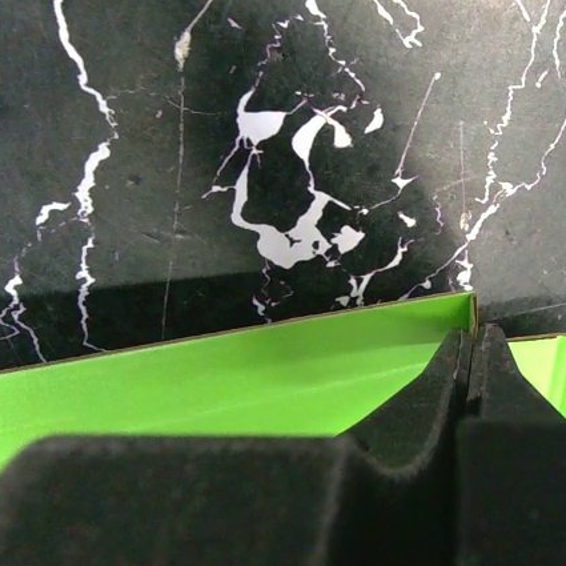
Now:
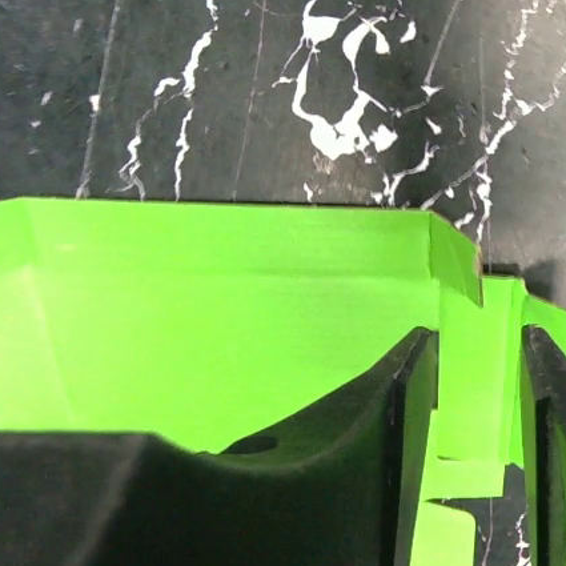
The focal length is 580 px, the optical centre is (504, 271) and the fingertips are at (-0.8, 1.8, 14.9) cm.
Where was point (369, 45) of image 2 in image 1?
[326, 140]
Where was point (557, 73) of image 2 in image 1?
[545, 150]
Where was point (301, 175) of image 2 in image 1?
[248, 290]
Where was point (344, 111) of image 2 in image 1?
[298, 215]
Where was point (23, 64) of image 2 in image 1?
out of view
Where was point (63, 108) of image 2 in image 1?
out of view
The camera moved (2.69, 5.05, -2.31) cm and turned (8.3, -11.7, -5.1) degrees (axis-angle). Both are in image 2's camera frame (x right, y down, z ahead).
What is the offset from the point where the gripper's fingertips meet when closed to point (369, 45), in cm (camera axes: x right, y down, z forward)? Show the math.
In image 1: (326, 140)
Lens distortion: small
With the camera's turn undone = (326, 140) rotated by (-8.3, 11.7, 5.1) degrees = (460, 220)
Disparity in y = 220 − 45 = 175 px
Pixels from centre = 220 − 271 = -51 px
Depth = (focal length × move down − pixels from centre × move ahead) / disparity = (580 × 5.05 − (-51) × (-2.31)) / 175 = (2929 − 117.81) / 175 = 2811.19 / 175 = 16.1 cm
Right of the camera = (x − centre x) × depth / focal length = (369 − 504) × 16.1 / 580 = -3.7 cm
Down from the camera = (y − centre y) × depth / focal length = (45 − 271) × 16.1 / 580 = -6.3 cm
From the fingertips = (right, down, depth) − fingertips = (-3.7, -6.3, 16.1) − (-0.8, 1.8, 14.9) = (-2.9, -8.1, 1.2) cm
Between the fingers? no
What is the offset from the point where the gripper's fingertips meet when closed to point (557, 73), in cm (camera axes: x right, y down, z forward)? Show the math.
In image 1: (545, 150)
Lens distortion: small
With the camera's turn undone = (545, 150) rotated by (-8.3, 11.7, 5.1) degrees = (673, 243)
Disparity in y = 243 − 73 = 170 px
Pixels from centre = 243 − 271 = -28 px
Depth = (focal length × move down − pixels from centre × move ahead) / disparity = (580 × 5.05 − (-28) × (-2.31)) / 170 = (2929 − 64.68) / 170 = 2864.32 / 170 = 16.8 cm
Right of the camera = (x − centre x) × depth / focal length = (557 − 504) × 16.8 / 580 = 1.5 cm
Down from the camera = (y − centre y) × depth / focal length = (73 − 271) × 16.8 / 580 = -5.7 cm
From the fingertips = (right, down, depth) − fingertips = (1.5, -5.7, 16.8) − (-0.8, 1.8, 14.9) = (2.3, -7.5, 1.9) cm
Between the fingers? no
